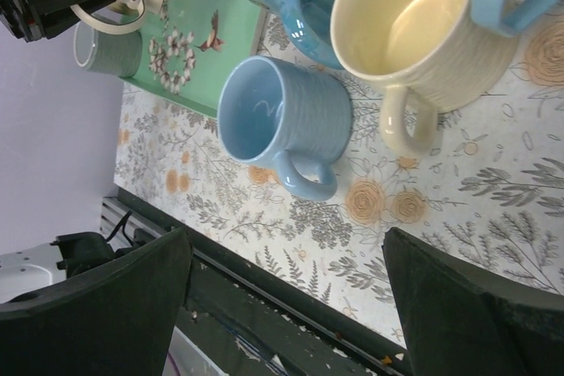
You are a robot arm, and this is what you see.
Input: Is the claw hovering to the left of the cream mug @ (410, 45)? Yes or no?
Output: yes
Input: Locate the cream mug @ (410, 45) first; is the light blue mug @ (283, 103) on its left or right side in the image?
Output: left
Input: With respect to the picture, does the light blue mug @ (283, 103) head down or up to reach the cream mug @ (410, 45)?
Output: up
